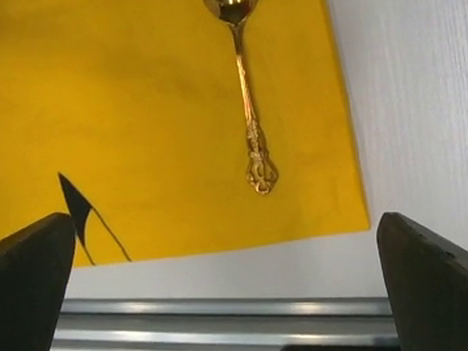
The spot at pixel (301, 226) and the spoon @ (237, 54) are 12 cm apart.
The spot at pixel (337, 292) and the spot at pixel (391, 170) are 10 cm apart.
The spot at pixel (42, 338) and the spot at pixel (433, 236) are 10 cm apart.
The spot at pixel (21, 158) and the spot at pixel (168, 146) are 12 cm apart.
The depth of the spoon @ (237, 54) minus the depth of the spot at pixel (42, 338) comes out to 19 cm.
